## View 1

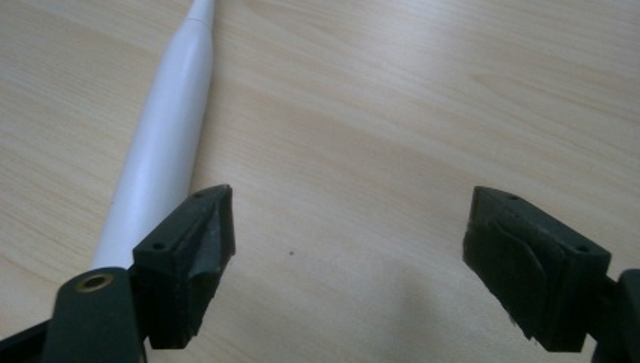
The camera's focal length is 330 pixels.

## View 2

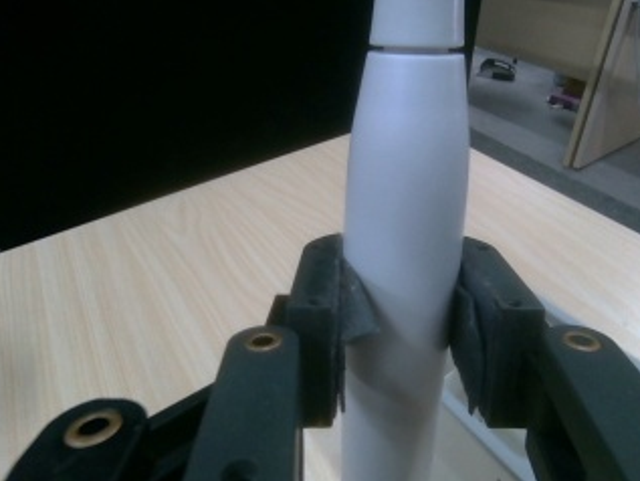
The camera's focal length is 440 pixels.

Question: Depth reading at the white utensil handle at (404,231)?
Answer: 0.083 m

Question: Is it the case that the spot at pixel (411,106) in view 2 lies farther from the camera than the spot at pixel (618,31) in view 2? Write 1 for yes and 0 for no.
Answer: 0

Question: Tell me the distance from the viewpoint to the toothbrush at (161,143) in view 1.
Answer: 0.133 m

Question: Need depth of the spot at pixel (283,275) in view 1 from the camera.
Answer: 0.129 m

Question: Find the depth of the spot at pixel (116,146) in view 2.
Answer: 0.640 m

